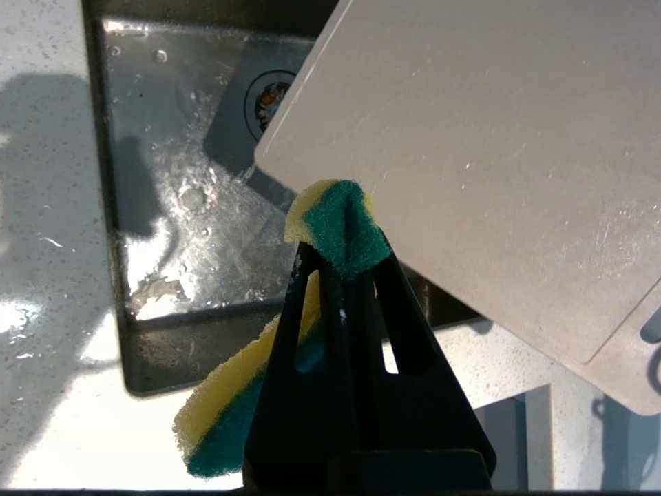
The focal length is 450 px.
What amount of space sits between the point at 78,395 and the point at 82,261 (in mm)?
105

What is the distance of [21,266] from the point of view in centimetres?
31.4

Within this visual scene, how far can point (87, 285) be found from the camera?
33.7 centimetres

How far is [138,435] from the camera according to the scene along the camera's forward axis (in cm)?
35.5

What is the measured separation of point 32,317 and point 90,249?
6.5cm

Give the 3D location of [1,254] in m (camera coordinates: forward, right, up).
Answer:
(0.308, -0.241, -0.005)

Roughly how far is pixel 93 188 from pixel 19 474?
0.222 meters

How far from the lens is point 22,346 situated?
0.314 meters

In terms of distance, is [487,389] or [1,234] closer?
[1,234]

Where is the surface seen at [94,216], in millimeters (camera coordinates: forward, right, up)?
(340, -187, 24)

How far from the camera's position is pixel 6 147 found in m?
0.309

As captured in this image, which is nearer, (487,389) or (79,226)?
(79,226)

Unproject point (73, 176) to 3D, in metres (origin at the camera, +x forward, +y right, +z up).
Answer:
(0.332, -0.200, 0.056)

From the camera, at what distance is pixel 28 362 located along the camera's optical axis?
31.6 centimetres

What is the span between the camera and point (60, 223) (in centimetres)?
32.8

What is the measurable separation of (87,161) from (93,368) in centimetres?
16.3

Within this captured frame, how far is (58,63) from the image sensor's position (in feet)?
1.072

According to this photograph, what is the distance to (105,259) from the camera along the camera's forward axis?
1.128 feet

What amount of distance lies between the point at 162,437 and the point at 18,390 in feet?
0.382

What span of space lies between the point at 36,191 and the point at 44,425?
0.178 m
